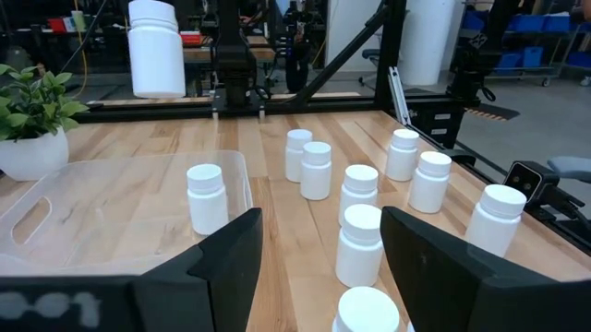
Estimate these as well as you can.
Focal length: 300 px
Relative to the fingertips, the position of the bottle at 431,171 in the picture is higher.
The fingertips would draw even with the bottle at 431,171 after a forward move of 23.6 cm.
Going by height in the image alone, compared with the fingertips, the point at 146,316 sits lower.
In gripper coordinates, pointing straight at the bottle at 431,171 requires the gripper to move down.
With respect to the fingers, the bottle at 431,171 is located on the right.
